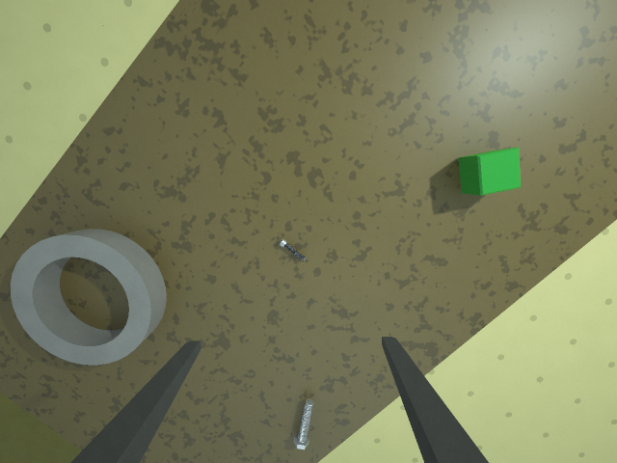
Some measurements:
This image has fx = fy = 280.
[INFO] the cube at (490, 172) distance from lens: 19.1 centimetres
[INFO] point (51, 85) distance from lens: 21.1 centimetres
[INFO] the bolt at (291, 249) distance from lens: 22.9 centimetres
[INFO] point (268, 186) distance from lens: 22.3 centimetres
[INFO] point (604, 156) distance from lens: 21.5 centimetres
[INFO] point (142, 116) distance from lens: 21.3 centimetres
